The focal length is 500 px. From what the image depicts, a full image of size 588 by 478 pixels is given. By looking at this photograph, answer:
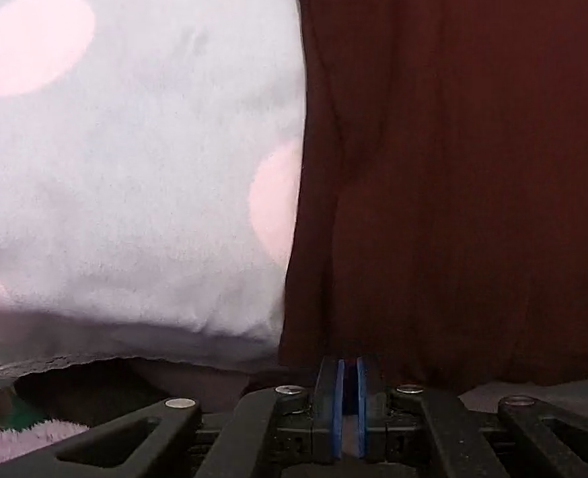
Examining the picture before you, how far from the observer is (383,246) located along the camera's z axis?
201 millimetres

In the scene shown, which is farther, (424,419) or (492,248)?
(492,248)

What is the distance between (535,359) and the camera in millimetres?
204

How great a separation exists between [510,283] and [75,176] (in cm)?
19.3

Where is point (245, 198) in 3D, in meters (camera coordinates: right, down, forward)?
(-0.020, -0.016, 0.205)

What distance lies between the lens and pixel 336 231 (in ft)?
0.66

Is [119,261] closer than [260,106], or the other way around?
[119,261]

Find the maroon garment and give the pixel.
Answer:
(488,149)

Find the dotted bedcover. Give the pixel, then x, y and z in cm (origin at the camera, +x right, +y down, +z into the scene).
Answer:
(104, 122), at (-8.4, -5.1, 20.7)

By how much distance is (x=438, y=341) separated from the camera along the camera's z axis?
196 mm

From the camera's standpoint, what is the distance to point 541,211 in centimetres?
22.3

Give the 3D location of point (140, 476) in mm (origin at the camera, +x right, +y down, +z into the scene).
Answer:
(-25, 36, 70)

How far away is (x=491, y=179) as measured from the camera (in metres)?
0.22

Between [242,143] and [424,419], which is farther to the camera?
[242,143]

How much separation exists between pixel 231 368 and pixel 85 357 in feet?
0.22

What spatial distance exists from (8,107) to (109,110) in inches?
2.06

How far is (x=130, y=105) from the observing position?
0.694 ft

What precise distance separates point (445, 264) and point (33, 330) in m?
0.18

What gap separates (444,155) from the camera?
8.69 inches
